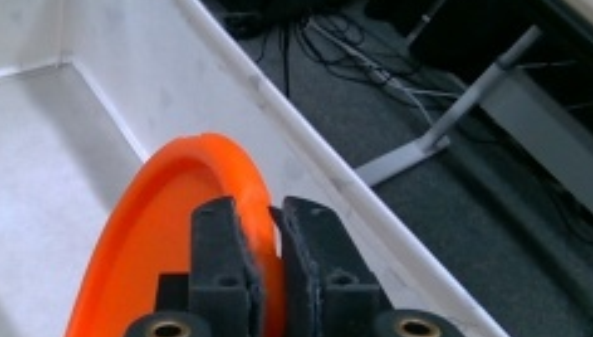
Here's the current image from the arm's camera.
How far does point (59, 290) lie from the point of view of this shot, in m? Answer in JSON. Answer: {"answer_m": 0.406}
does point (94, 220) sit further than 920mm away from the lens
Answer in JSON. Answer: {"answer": false}
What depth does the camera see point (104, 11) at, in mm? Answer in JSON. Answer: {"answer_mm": 495}
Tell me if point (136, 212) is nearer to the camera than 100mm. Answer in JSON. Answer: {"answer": false}
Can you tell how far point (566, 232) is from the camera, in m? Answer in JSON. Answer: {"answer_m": 1.993}
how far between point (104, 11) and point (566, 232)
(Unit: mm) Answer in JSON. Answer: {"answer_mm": 1885}
